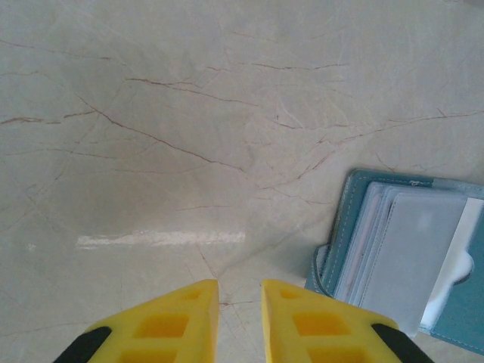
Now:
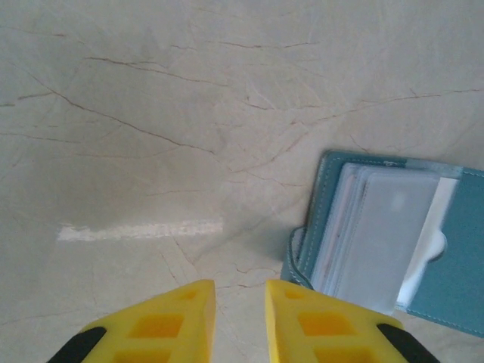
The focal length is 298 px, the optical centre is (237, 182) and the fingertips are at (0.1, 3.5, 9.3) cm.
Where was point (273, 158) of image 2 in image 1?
[300, 176]
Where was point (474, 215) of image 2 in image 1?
out of view
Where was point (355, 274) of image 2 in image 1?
[379, 293]
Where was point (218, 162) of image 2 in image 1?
[246, 179]
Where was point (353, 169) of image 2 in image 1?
[379, 188]
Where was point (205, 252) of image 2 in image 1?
[230, 266]
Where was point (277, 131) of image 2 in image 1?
[305, 149]
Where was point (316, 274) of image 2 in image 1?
[339, 292]
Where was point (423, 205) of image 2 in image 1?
[449, 226]
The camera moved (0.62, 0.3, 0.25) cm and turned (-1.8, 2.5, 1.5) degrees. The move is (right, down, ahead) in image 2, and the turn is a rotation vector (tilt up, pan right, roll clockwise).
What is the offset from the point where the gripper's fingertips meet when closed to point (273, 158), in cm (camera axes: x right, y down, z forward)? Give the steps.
Match in image 1: (300, 176)
Lens distortion: small
Corrected for the turn = (300, 176) rotated by (1.8, -2.5, -1.5) degrees = (286, 165)
Parallax in x = 286 - 273 = 13 px
Pixels from centre = 286 - 237 = 49 px
Depth = (focal length · move right - pixels from centre · move ahead) / parallax = (298 · 0.62 - 49 · 0.25) / 13 = (184.76 - 12.25) / 13 = 172.51 / 13 = 13.3 cm
Right of the camera = (x - centre x) · depth / focal length = (273 - 237) · 13.3 / 298 = 1.6 cm
Down from the camera = (y - centre y) · depth / focal length = (158 - 182) · 13.3 / 298 = -1.1 cm
From the fingertips = (right, down, depth) - fingertips = (1.6, -1.1, 13.3) - (0.1, 3.5, 9.3) = (1.5, -4.6, 4.0) cm
Between the fingers? no
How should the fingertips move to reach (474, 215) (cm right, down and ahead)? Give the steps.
Match in image 1: out of view, so can't triangulate
Estimated depth ≈ 18.0 cm
Right of the camera ≈ 14.5 cm
Down from the camera ≈ 2.0 cm
From the fingertips = (right, down, depth) - fingertips = (14.5, 2.0, 18.0) - (0.1, 3.5, 9.3) = (14.4, -1.5, 8.7) cm
Between the fingers? no
